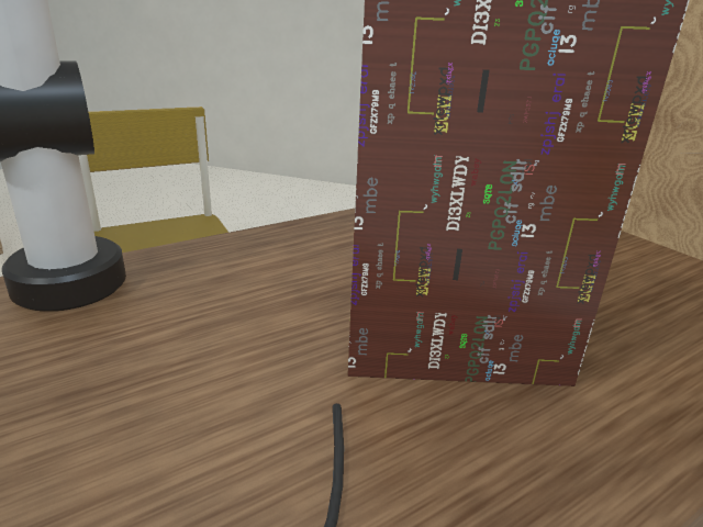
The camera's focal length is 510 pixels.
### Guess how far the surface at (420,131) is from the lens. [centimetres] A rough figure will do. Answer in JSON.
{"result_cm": 32}

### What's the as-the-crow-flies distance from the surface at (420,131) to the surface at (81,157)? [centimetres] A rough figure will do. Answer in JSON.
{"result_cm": 161}

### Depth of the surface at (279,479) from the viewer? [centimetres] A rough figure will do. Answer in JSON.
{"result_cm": 32}

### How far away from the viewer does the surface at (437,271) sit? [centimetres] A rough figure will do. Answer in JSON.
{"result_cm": 37}

